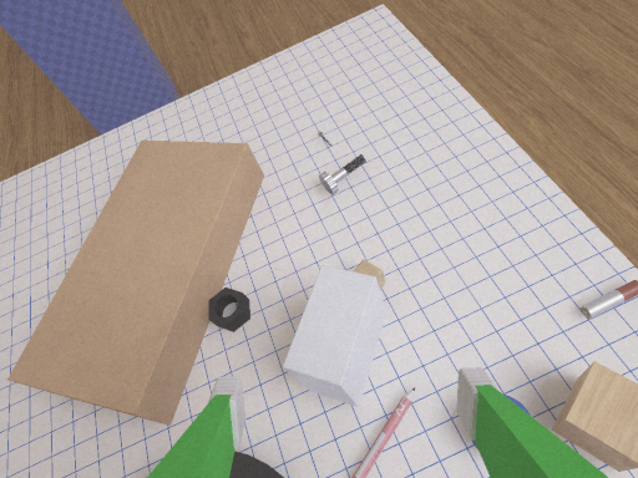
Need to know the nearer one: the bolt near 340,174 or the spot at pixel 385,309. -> the spot at pixel 385,309
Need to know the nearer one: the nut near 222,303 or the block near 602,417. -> the block
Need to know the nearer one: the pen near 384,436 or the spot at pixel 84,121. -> the pen near 384,436
